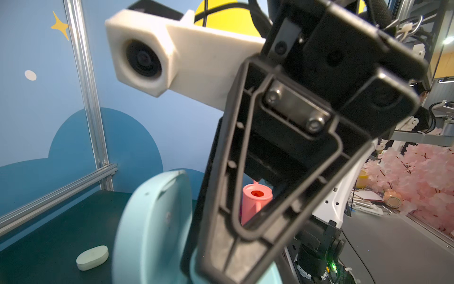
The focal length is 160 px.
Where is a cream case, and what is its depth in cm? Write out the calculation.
Pixel: (92, 257)
Endpoints: (89, 249), (96, 266)
Size in the image = sqrt((96 - 89)**2 + (266 - 249)**2) = 18 px
Physical size ~ 4.4 cm
Depth = focal length * physical size / size in the image = 160 * 4.4 / 18 = 39.1 cm
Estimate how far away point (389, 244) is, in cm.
50.8
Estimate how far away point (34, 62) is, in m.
0.438
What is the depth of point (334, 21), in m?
0.065
